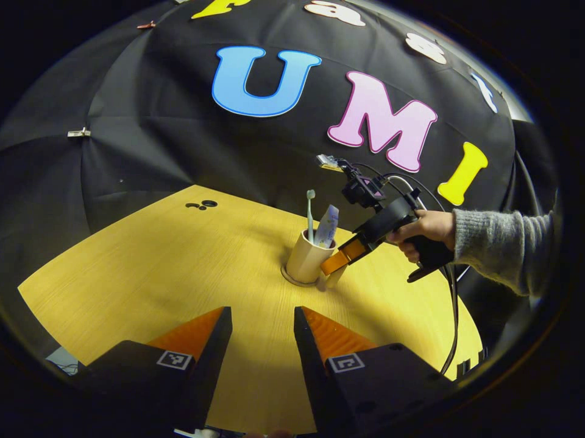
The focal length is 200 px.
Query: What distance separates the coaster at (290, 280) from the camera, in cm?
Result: 39.1cm
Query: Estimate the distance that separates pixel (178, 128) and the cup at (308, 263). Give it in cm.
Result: 64.3cm
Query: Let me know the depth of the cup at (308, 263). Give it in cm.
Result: 37.5cm
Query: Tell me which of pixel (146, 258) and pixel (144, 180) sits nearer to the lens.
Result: pixel (146, 258)
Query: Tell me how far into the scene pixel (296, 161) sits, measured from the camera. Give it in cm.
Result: 61.3cm
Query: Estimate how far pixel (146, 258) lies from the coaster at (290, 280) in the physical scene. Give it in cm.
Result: 30.1cm
